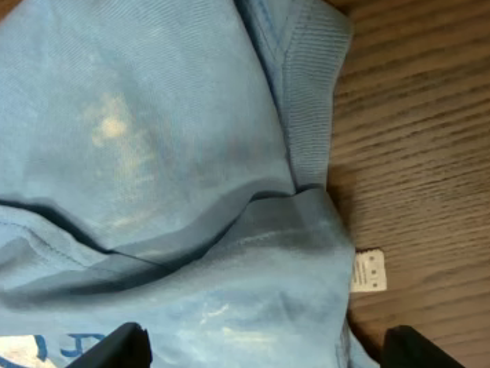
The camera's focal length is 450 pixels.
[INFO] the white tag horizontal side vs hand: right
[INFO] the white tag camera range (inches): 8.2
